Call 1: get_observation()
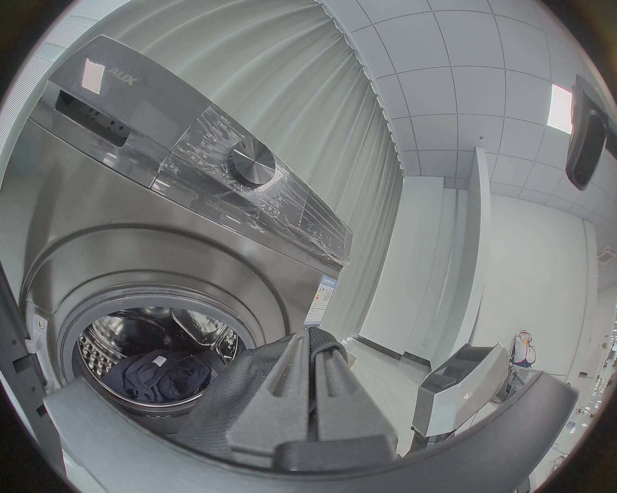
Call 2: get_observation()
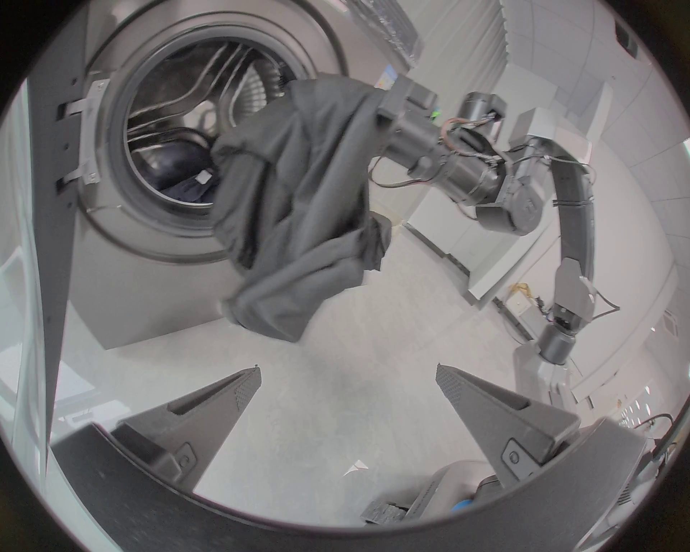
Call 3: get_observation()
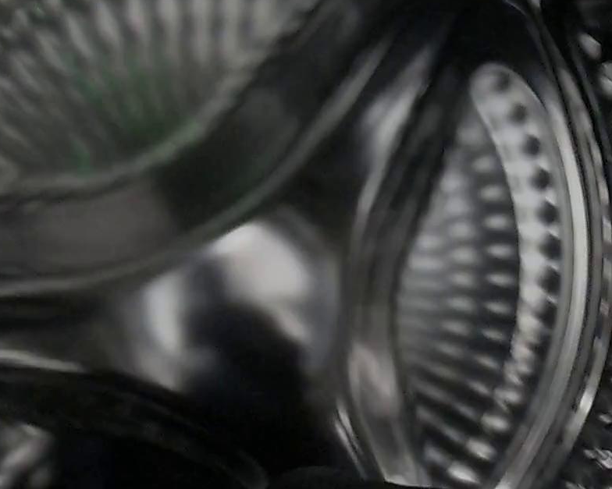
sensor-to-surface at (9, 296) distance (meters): 0.15
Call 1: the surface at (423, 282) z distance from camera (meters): 2.03
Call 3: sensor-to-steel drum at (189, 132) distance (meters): 0.17
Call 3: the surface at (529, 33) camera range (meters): 0.23
